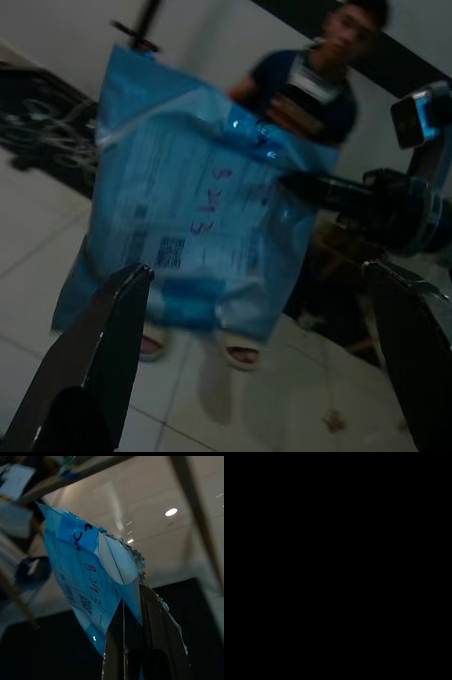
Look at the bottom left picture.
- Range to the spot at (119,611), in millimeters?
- 77mm
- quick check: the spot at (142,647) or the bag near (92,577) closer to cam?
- The spot at (142,647)
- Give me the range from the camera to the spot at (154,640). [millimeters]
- 70mm
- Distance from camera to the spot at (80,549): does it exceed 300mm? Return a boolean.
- False
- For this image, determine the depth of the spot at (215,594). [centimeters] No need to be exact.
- 81cm
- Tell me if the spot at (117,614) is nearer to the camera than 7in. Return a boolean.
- True
